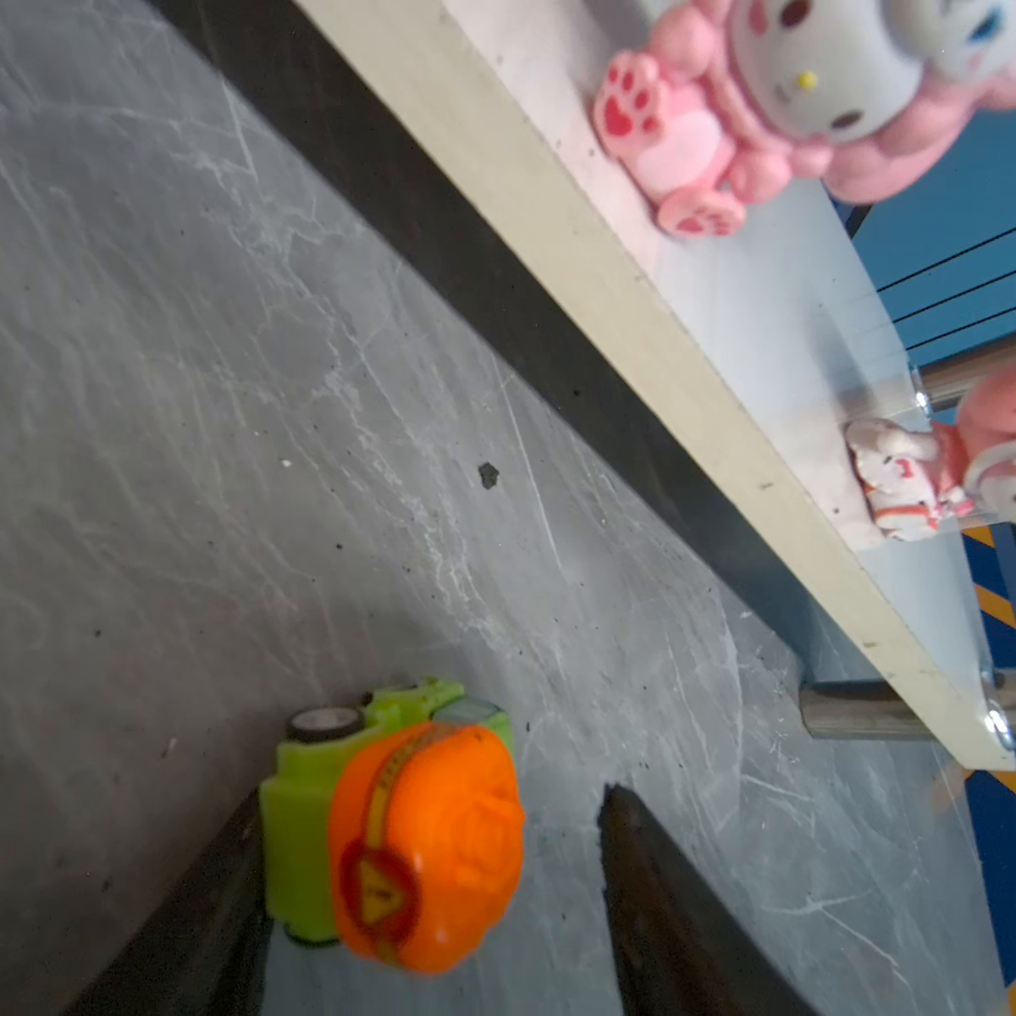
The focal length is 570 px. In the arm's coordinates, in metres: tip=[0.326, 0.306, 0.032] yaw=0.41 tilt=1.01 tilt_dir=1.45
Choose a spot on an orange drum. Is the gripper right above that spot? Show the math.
Orange drum: at (427, 816)
Going straight down, the gripper lands at: (433, 817)
Gap right in the picture ~ -0.015 m
Gap up in the picture ~ 0.004 m
Picture right, in the arm's axes = (cos(yaw), sin(yaw)) = (cos(0.41), sin(0.41)) = (0.917, 0.399)
Picture up, in the arm's axes = (-sin(yaw), cos(yaw)) = (-0.399, 0.917)
Move = gap right * picture right + gap up * picture up = -0.015 * (0.917, 0.399) + 0.004 * (-0.399, 0.917) = (-0.015, -0.002) m
Goal = tip + move = (0.326, 0.306) + (-0.015, -0.002) = (0.311, 0.304) m
Length of the move = sqrt((-0.015)**2 + (-0.002)**2) = 0.015 m
Lined up (within 0.02 m)? 0.015 < 0.02, so yes
